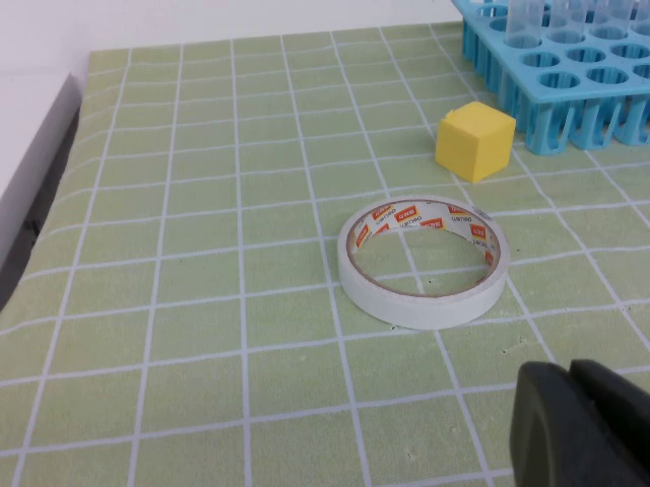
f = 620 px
Does the cube measure less than 9 cm from side to side? (Y/N) Answer: Y
With the gripper opened to 20 cm, will the white tape roll fit between the fingers? (Y/N) Answer: Y
Measure how far the cube near 474,132 and the white tape roll near 420,311 are from each other. I need it in cm. Answer: ~15.8 cm
